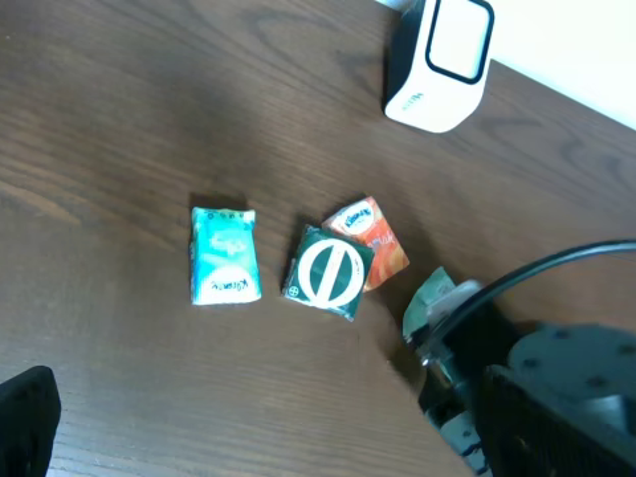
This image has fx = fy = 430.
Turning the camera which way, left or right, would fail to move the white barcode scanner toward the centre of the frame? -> left
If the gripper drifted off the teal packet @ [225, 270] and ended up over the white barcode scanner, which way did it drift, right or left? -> right
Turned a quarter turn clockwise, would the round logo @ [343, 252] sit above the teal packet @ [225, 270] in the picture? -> no
